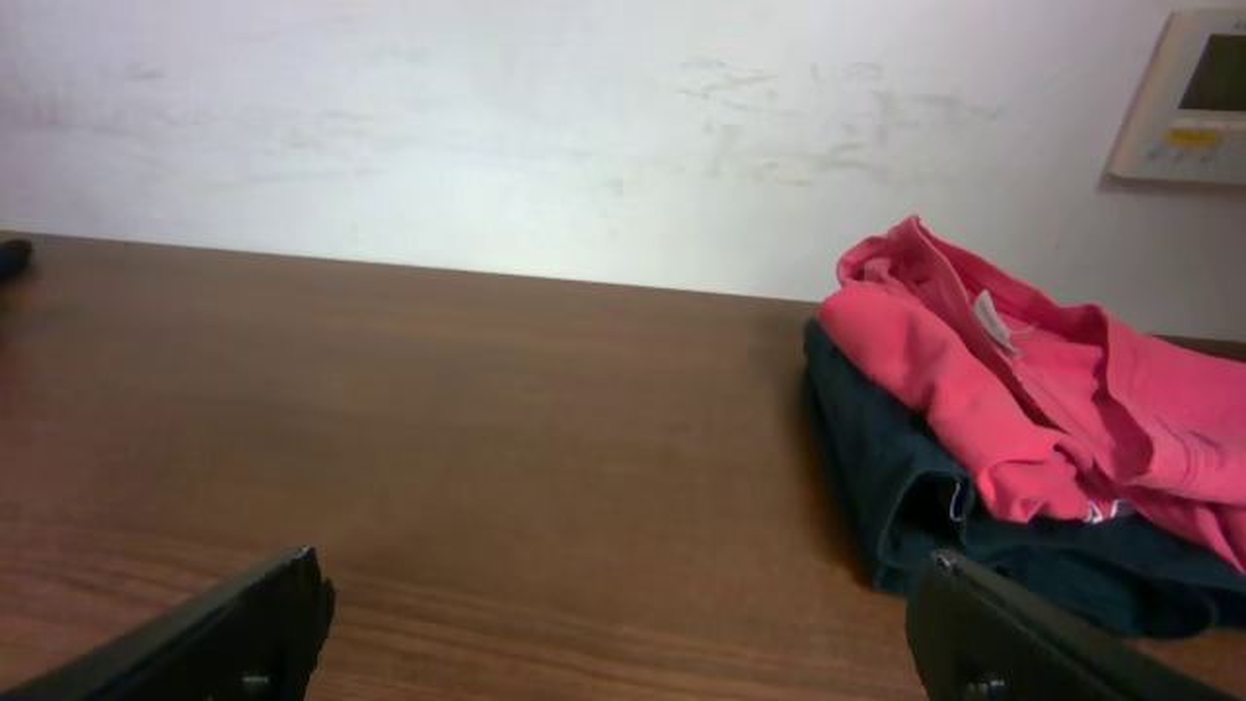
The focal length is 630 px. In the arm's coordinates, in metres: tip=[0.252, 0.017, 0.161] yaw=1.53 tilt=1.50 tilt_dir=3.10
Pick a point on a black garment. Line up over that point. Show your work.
Black garment: at (1149, 585)
Where the gripper would land: below the image
Gap right in the image ≈ 0.251 m
Gap up in the image ≈ 0.138 m
Image right, in the arm's axes = (cos(yaw), sin(yaw)) = (cos(1.53), sin(1.53)) = (0.041, 0.999)
Image up, in the arm's axes = (-sin(yaw), cos(yaw)) = (-0.999, 0.041)
Move = gap right × image right + gap up × image up = 0.251 × (0.041, 0.999) + 0.138 × (-0.999, 0.041) = (-0.128, 0.256) m
Target = tip + move = (0.252, 0.017) + (-0.128, 0.256) = (0.124, 0.273) m
Length of the move = √((-0.128)² + 0.256²) = 0.286 m
Lined up already (within 0.02 m)? 0.286 ≥ 0.02, so no
